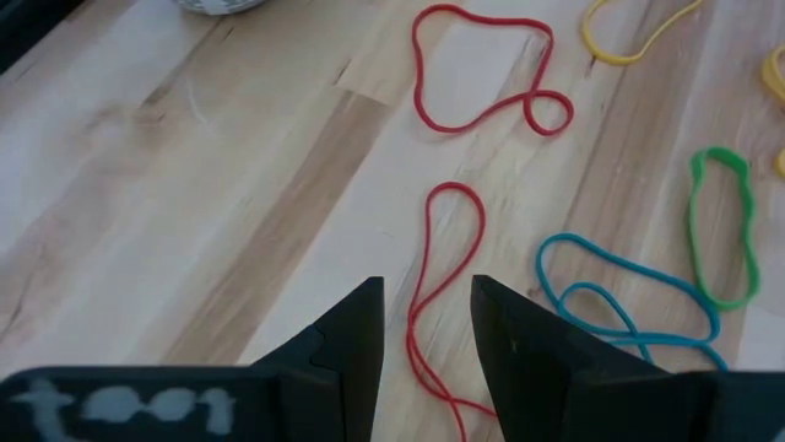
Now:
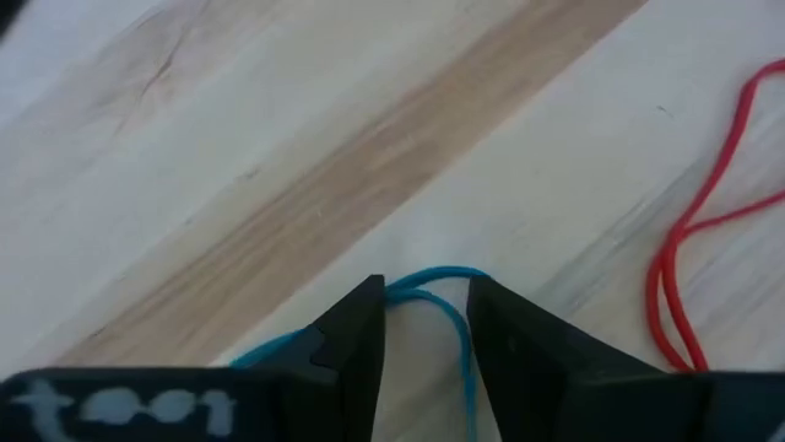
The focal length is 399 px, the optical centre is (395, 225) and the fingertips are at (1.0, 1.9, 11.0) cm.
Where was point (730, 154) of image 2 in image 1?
[428, 250]
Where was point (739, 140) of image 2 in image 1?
[430, 240]
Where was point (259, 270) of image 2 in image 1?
out of view
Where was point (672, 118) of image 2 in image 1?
[393, 238]
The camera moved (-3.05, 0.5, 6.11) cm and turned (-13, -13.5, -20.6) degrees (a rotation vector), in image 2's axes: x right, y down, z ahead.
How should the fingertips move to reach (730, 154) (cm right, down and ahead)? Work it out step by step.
In image 1: (428, 250)
Lens distortion: small
Without the rotation = (428, 250) rotated by (13, 13.5, 20.6) degrees = (530, 188)
Shift in x = 530 - 730 = -200 px
Pixels from centre = 530 - 395 = 135 px
Depth = (focal length * move right - pixels from centre * move ahead) / shift = (399 * (-3.05) - 135 * 6.11) / (-200) = (-1216.95 - 824.85) / (-200) = -2041.8 / (-200) = 10.2 cm
Right of the camera = (x - centre x) * depth / focal length = (730 - 395) * 10.2 / 399 = 8.6 cm
Down from the camera = (y - centre y) * depth / focal length = (154 - 225) * 10.2 / 399 = -1.8 cm
From the fingertips = (right, down, depth) - fingertips = (8.6, -1.8, 10.2) - (1.0, 1.9, 11.0) = (7.6, -3.7, -0.8) cm
Between the fingers? no
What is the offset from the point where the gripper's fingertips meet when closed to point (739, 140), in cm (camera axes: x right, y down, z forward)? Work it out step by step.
In image 1: (430, 240)
Lens distortion: small
Without the rotation = (430, 240) rotated by (13, 13.5, 20.6) degrees = (537, 178)
Shift in x = 537 - 739 = -202 px
Pixels from centre = 537 - 395 = 142 px
Depth = (focal length * move right - pixels from centre * move ahead) / shift = (399 * (-3.05) - 142 * 6.11) / (-202) = (-1216.95 - 867.62) / (-202) = -2084.57 / (-202) = 10.3 cm
Right of the camera = (x - centre x) * depth / focal length = (739 - 395) * 10.3 / 399 = 8.9 cm
Down from the camera = (y - centre y) * depth / focal length = (140 - 225) * 10.3 / 399 = -2.2 cm
From the fingertips = (right, down, depth) - fingertips = (8.9, -2.2, 10.3) - (1.0, 1.9, 11.0) = (7.9, -4.1, -0.7) cm
Between the fingers? no
